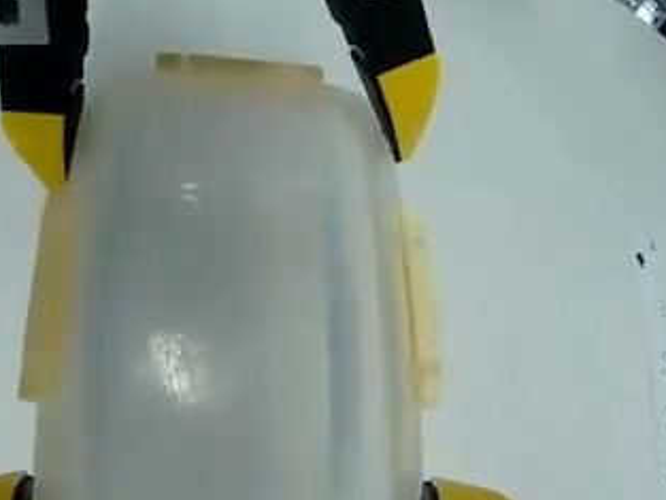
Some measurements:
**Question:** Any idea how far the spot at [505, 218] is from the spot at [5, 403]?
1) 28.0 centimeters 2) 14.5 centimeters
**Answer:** 1

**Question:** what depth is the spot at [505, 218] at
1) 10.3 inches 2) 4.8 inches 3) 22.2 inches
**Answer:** 1

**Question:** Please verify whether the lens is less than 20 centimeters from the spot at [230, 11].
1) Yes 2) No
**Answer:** 2

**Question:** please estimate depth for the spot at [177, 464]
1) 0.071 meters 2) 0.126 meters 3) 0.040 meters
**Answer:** 2

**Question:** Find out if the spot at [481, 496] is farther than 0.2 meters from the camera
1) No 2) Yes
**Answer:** 1

